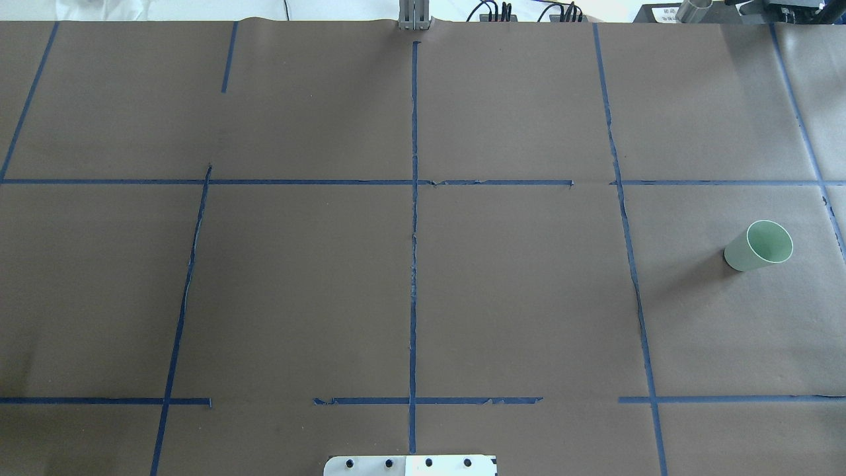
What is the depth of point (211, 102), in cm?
96.5
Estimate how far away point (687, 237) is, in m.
0.86
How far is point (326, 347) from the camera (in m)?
0.79
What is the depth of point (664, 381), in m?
0.77
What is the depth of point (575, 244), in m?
0.86
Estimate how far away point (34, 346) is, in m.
0.78
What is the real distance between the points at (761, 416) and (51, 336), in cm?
120.4
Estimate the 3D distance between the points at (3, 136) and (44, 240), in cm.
26.7
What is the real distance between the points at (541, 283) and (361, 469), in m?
0.43
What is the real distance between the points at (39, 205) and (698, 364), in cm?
124.0
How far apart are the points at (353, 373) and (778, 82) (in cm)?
106.8
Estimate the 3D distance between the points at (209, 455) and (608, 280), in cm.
73.0
